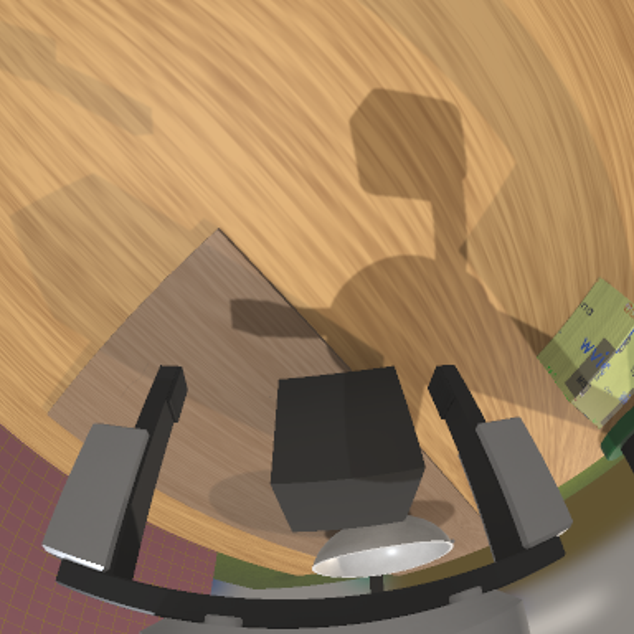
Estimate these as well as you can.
1. camera to the block seen at x=344, y=451 distance pls
Reply in plain English.
Approximately 4.6 in.
2. depth of the bowl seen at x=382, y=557
Reply in plain English.
Close to 11.3 in.
3. Estimate the camera's range to the box seen at x=601, y=354. Reply in plain English.
Looks like 4.1 in.
4. Moving forward 2.7 in along where it's aimed, does the hand stay short of the surface at x=193, y=190? (yes/no)
no
5. Which is closer to the manipulator's fingertips, the surface at x=595, y=373 or the surface at x=311, y=7? Reply in plain English.
The surface at x=311, y=7, it's closer.
